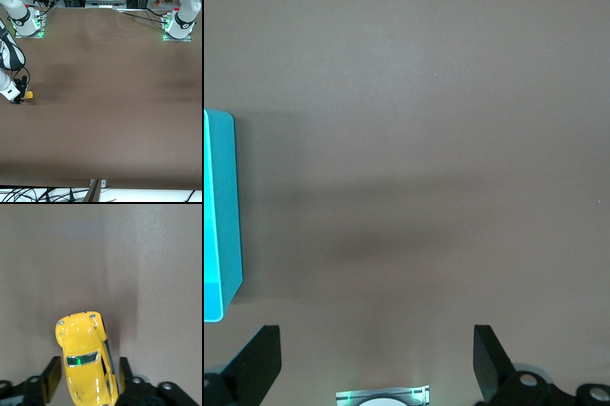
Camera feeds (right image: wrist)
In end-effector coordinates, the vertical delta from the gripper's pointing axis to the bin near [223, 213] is 25 millimeters up.
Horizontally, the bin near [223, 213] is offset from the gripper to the left.
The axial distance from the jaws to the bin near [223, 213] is 319 millimeters.
